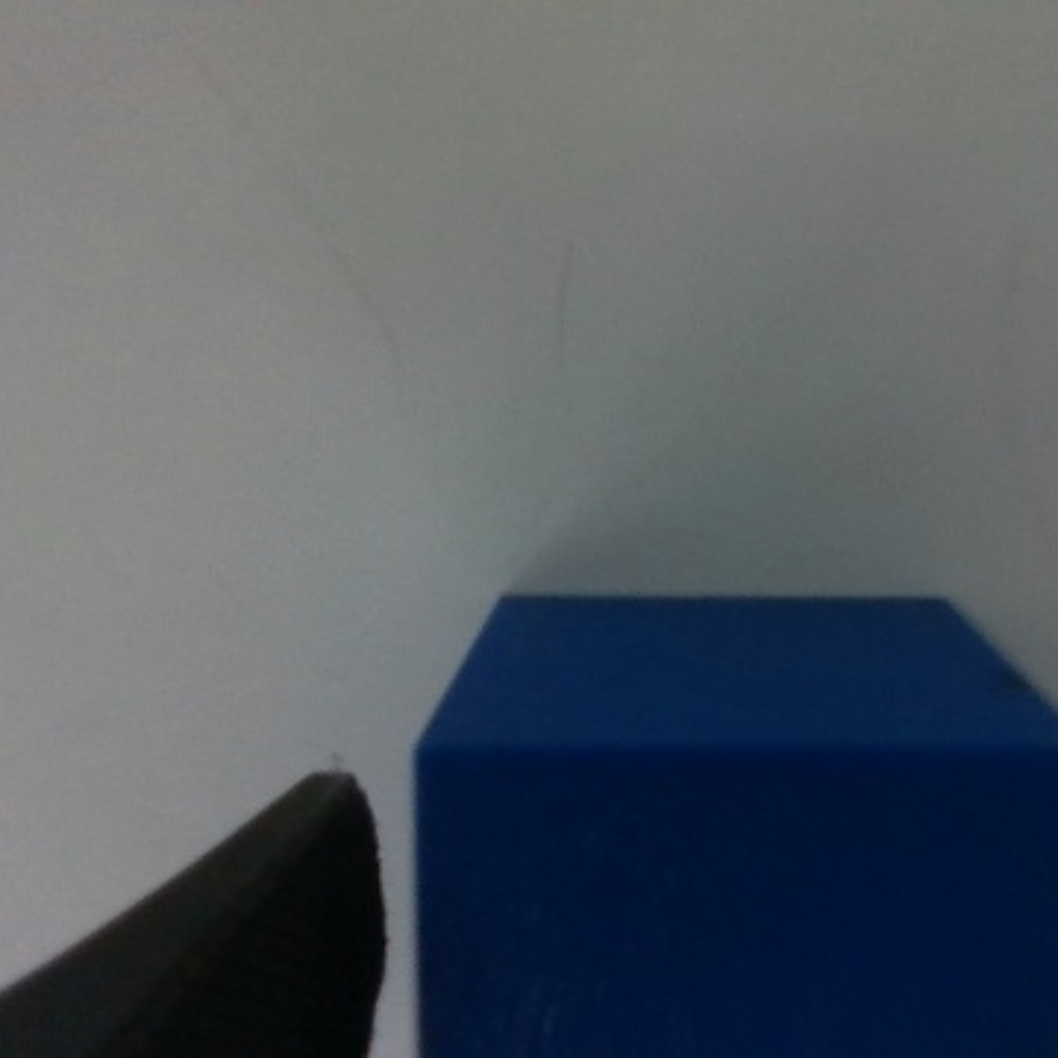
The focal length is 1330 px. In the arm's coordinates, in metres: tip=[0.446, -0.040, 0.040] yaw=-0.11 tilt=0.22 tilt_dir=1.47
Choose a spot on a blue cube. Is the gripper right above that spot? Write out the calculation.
Blue cube: at (756, 839)
Going straight down, the gripper lands at: (786, 880)
Offset right in the image ≈ -0.003 m
Offset up in the image ≈ 0.012 m
Image right, in the arm's axes = (cos(yaw), sin(yaw)) = (cos(-0.11), sin(-0.11)) = (0.994, -0.110)
Image up, in the arm's axes = (-sin(yaw), cos(yaw)) = (0.110, 0.994)
Move = offset right · image right + offset up · image up = -0.003 · (0.994, -0.110) + 0.012 · (0.110, 0.994) = (-0.002, 0.012) m
Target = tip + move = (0.446, -0.040) + (-0.002, 0.012) = (0.444, -0.028) m
Length of the move = √((-0.002)² + 0.012²) = 0.012 m
Lined up (within 0.02 m)? 0.012 < 0.02, so yes
